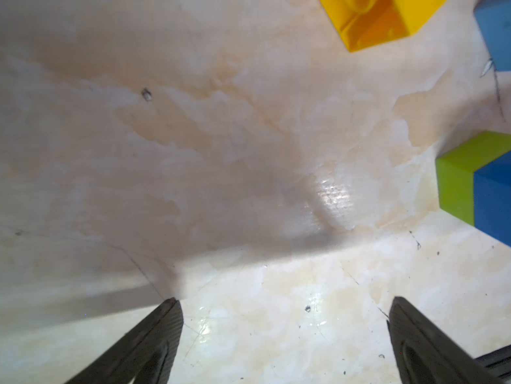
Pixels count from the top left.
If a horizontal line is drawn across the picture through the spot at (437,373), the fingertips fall above it.
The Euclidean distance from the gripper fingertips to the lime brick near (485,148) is 118 mm.
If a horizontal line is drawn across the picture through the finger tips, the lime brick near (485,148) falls above it.
